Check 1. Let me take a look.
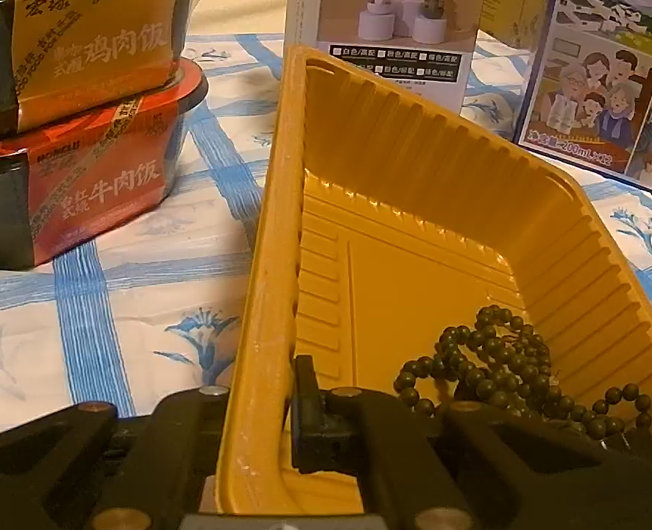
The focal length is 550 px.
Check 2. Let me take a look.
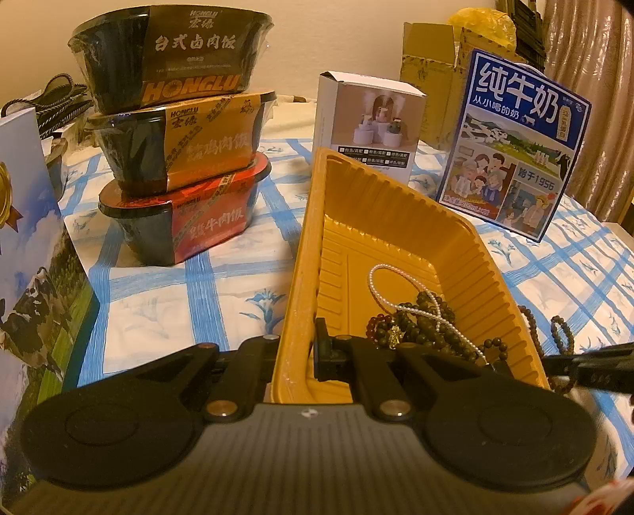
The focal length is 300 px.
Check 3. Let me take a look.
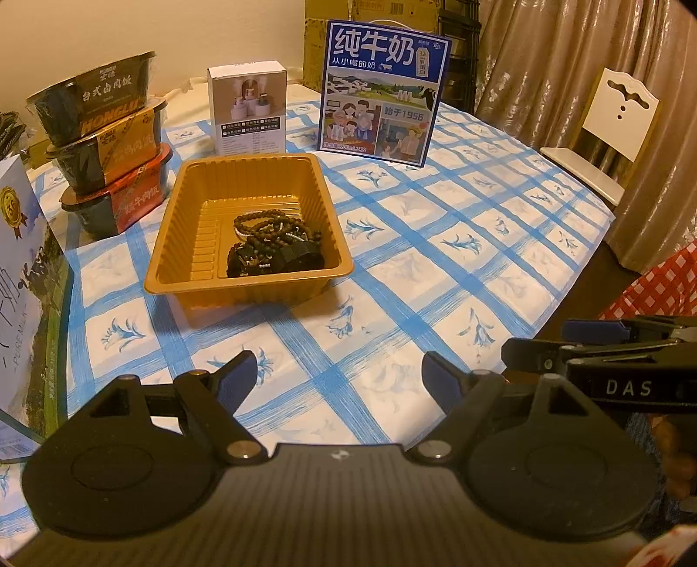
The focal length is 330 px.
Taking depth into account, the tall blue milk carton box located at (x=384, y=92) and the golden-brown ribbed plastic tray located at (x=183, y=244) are 44.9 centimeters apart.
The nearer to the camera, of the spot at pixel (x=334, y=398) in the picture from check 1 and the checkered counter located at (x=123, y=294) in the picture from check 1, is the spot at pixel (x=334, y=398) in the picture from check 1.
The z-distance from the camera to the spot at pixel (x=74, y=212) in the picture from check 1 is 29.1 centimeters.
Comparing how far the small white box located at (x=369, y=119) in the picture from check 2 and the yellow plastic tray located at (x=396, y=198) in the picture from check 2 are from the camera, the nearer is the yellow plastic tray.
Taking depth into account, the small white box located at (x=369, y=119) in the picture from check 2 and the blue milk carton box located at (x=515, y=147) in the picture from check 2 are 25.4 centimeters apart.
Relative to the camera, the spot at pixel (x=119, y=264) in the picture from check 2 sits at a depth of 28.8 centimeters.
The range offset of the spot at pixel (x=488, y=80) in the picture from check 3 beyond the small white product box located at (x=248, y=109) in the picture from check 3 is 108.2 centimeters.
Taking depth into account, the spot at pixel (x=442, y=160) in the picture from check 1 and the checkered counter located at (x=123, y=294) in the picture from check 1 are 20.2 centimeters apart.
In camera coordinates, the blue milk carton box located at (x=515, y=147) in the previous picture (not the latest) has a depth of 37.0 centimeters.
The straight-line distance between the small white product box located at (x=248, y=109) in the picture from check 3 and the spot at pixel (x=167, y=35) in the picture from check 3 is 84.9 centimeters.
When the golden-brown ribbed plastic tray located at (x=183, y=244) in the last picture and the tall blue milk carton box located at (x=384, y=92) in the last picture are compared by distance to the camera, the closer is the golden-brown ribbed plastic tray.
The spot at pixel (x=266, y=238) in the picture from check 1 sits 15.5 centimeters from the camera.
